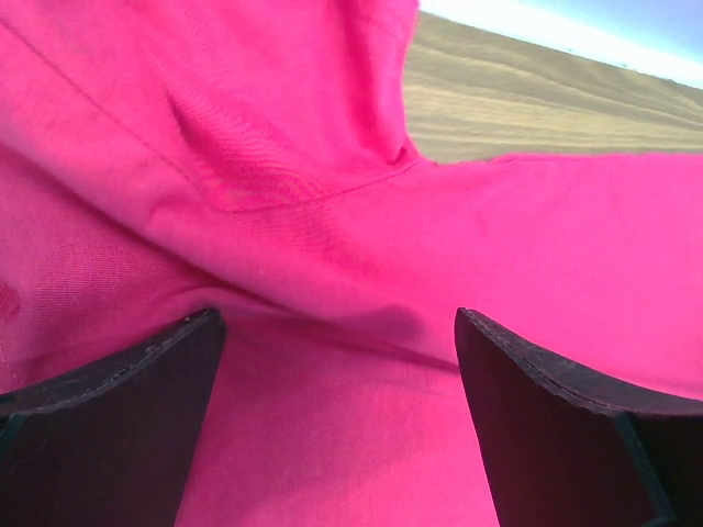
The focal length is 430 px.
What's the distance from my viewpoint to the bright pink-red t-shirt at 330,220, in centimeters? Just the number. 16.3
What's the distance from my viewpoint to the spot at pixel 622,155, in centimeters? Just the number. 24.8
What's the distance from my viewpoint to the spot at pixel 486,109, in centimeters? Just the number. 20.5
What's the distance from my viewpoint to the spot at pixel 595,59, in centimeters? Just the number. 24.0
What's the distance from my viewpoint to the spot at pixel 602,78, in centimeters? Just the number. 24.2
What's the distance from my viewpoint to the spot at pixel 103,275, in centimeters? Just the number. 13.3
